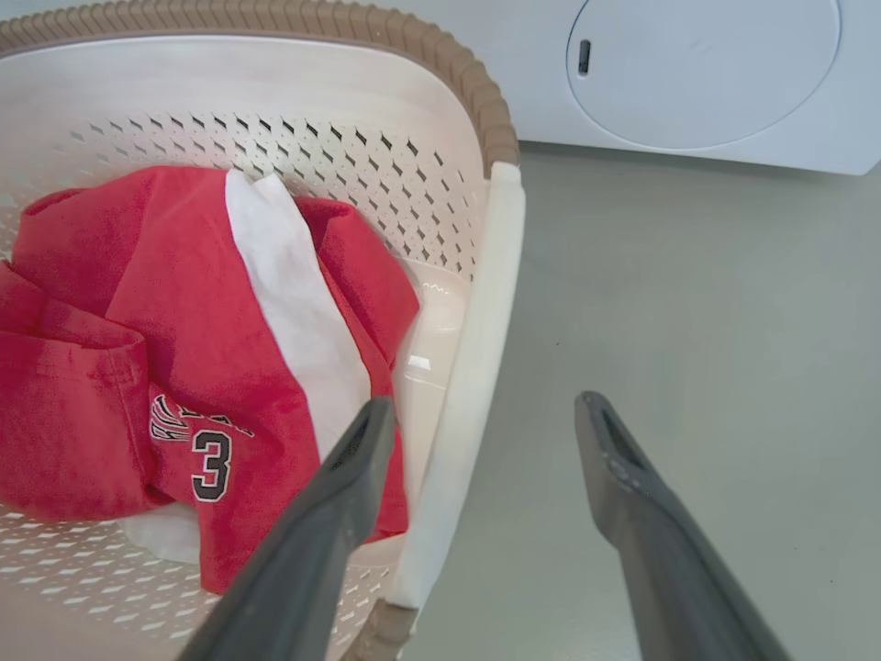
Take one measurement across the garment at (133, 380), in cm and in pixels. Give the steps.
Physical size ≈ 18.3 cm
Opposite edges: (22, 511), (289, 199)
Apparent size = sqrt((289 - 22)^2 + (511 - 199)^2) = 411 px
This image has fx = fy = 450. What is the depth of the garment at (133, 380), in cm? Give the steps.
Depth = focal length * physical size / apparent size = 450 * 18.3 / 411 = 20.0 cm
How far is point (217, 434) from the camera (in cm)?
18.8
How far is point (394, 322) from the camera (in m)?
0.222
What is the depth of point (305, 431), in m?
0.198
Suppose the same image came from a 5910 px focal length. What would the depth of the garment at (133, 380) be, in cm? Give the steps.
Depth = focal length * physical size / apparent size = 5910 * 18.3 / 411 = 263.1 cm
